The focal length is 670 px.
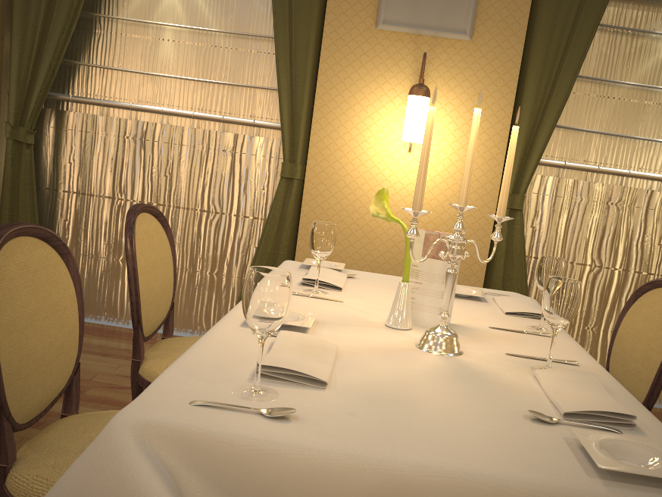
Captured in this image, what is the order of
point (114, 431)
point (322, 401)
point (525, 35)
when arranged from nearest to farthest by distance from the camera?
1. point (114, 431)
2. point (322, 401)
3. point (525, 35)

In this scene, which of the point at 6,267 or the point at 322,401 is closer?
the point at 322,401

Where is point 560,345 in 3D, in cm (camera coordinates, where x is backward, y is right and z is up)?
(-189, 65, -28)

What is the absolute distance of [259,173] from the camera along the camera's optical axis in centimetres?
401

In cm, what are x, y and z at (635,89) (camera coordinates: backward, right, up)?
(-381, 173, 90)

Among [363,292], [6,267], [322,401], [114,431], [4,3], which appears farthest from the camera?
[4,3]

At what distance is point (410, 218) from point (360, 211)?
0.28 meters

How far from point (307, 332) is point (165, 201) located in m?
2.63

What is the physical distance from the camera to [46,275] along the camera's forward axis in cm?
159

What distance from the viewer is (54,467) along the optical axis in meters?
1.42

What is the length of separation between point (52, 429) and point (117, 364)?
6.44ft

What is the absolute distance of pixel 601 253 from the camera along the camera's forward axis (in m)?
3.89

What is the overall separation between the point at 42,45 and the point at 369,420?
3523 mm

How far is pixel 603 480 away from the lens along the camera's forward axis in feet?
3.38

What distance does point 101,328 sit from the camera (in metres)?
4.05

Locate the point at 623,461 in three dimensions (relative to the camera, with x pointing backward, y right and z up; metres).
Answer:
(-1.11, 0.49, -0.36)

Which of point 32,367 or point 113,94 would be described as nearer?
point 32,367

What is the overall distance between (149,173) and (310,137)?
103 cm

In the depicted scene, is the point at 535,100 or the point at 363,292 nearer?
the point at 363,292

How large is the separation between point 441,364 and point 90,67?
10.9 feet

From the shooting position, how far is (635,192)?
384 cm

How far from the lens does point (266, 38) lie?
13.0 feet

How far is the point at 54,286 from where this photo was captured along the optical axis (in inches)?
63.7
